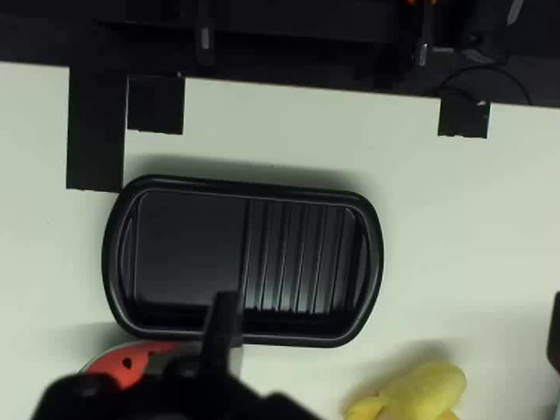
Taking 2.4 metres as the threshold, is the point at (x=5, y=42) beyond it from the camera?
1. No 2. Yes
1. No
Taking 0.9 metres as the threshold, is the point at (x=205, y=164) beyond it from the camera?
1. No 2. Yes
1. No
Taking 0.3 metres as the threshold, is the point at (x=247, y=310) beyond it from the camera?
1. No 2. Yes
2. Yes
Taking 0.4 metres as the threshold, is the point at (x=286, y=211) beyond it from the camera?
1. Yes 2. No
1. Yes
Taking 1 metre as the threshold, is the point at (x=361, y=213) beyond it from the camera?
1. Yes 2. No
2. No
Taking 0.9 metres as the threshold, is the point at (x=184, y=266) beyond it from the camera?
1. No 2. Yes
1. No
